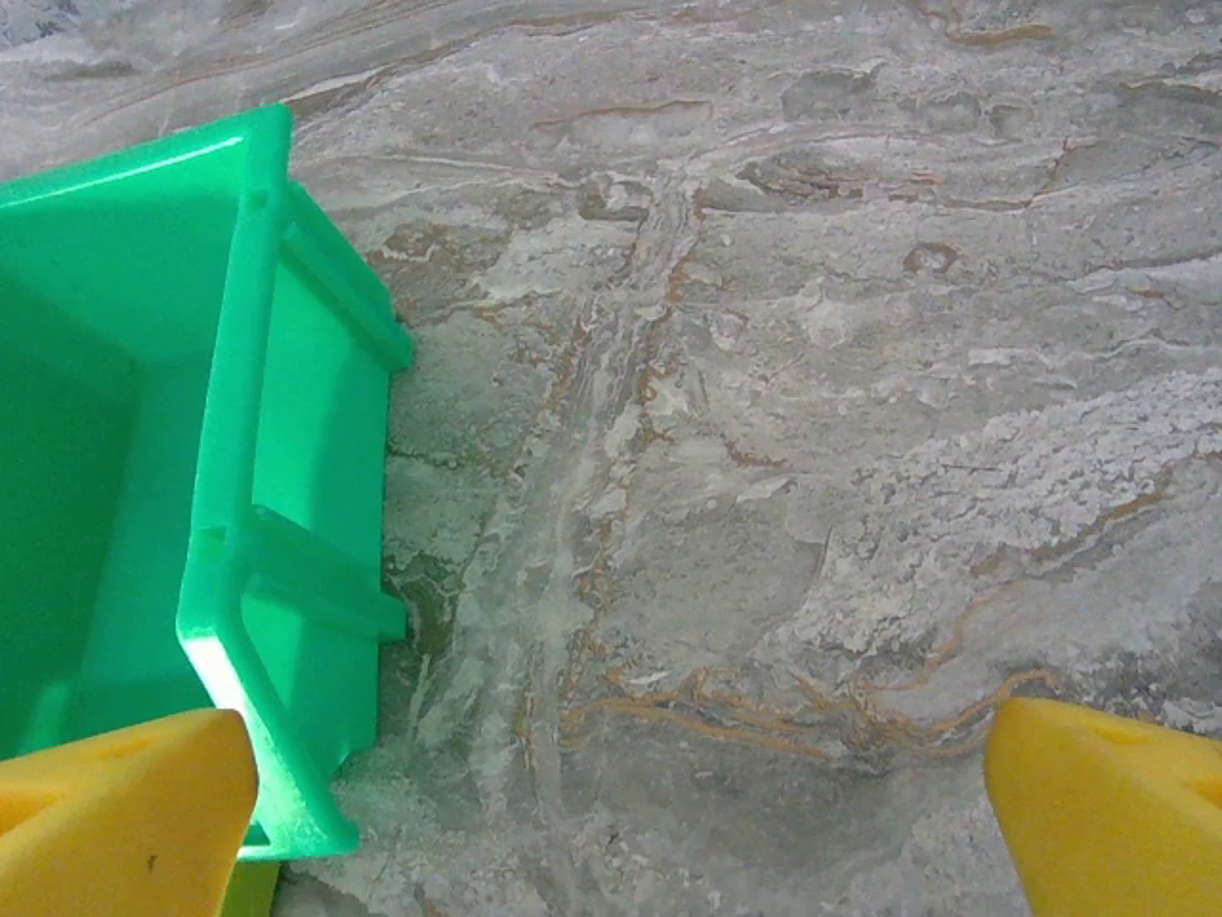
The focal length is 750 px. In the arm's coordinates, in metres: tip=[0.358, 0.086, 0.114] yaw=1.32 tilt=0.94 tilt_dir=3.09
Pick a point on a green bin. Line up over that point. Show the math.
Green bin: pixel (167, 459)
Spot straight below the gripper: (726, 784)
Gap right in the image ≈ -0.181 m
Gap up in the image ≈ 0.105 m
Image right, in the arm's axes = (cos(yaw), sin(yaw)) = (cos(1.32), sin(1.32)) = (0.248, 0.969)
Image up, in the arm's axes = (-sin(yaw), cos(yaw)) = (-0.969, 0.248)
Move = gap right × image right + gap up × image up = -0.181 × (0.248, 0.969) + 0.105 × (-0.969, 0.248) = (-0.147, -0.149) m
Target = tip + move = (0.358, 0.086) + (-0.147, -0.149) = (0.211, -0.063) m
Length of the move = √((-0.147)² + (-0.149)²) = 0.209 m
Lined up to begin with (within 0.02 m)? 0.209 ≥ 0.02, so no
